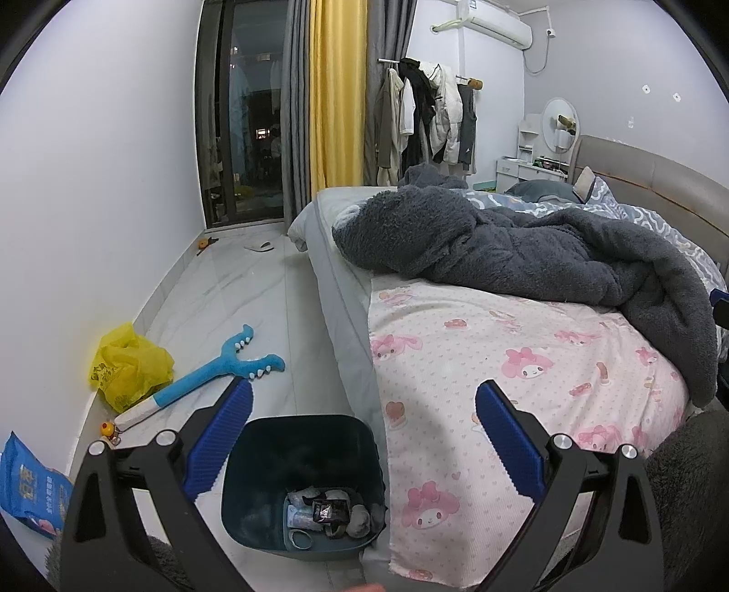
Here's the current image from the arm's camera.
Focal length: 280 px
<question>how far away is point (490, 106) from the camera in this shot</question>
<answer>6.3 feet</answer>
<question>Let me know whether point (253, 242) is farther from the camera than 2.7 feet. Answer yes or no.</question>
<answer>yes</answer>
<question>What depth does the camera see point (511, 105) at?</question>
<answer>6.4 feet</answer>
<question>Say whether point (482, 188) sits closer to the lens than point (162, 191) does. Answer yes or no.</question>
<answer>no</answer>
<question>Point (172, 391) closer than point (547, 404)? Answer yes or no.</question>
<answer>no</answer>
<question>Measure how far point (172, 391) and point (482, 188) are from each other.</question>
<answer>9.0 feet</answer>
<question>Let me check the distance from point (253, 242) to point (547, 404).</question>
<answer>6.6 feet</answer>
